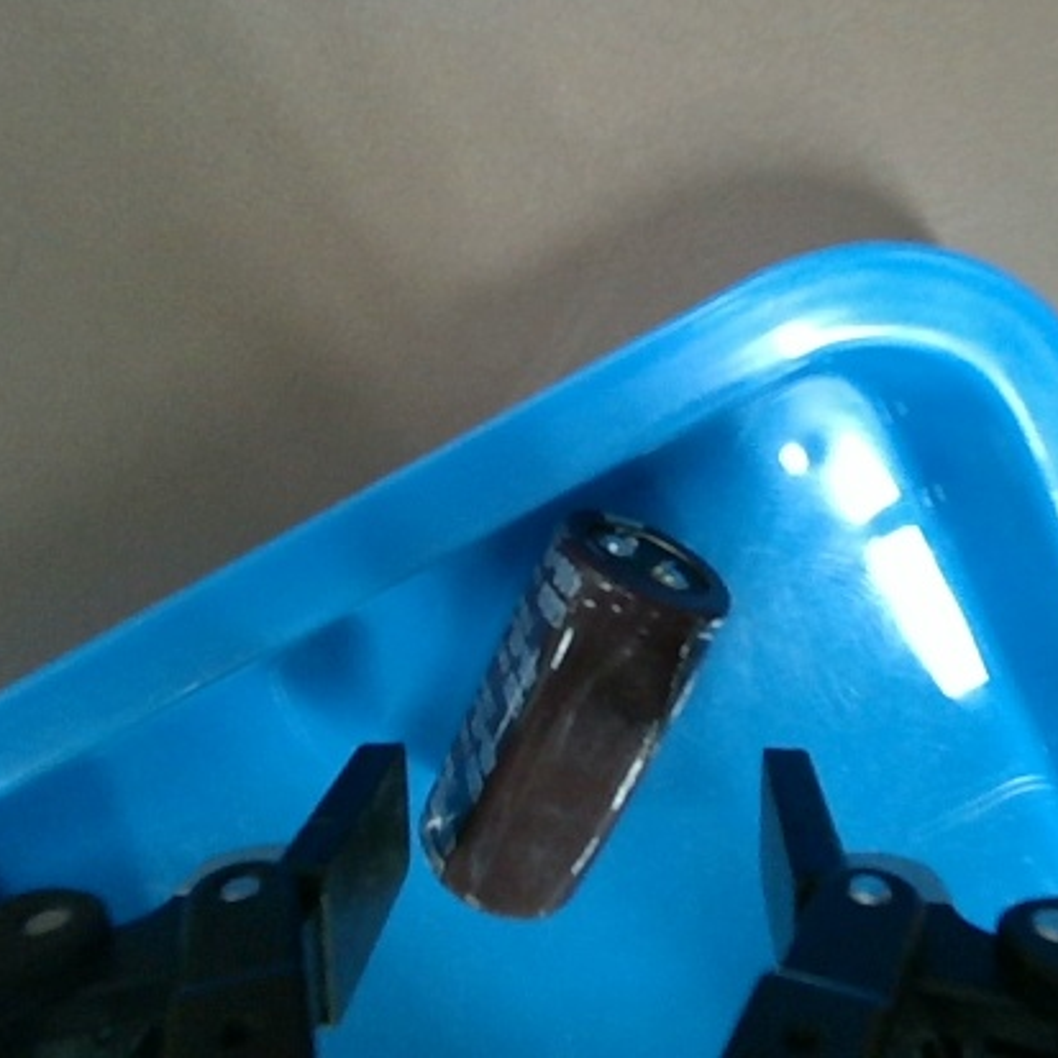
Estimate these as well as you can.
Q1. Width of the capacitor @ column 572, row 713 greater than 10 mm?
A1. Yes

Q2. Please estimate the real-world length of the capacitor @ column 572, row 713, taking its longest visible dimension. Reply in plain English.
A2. around 64 mm

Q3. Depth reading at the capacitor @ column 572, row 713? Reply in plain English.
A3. It's about 140 mm away.

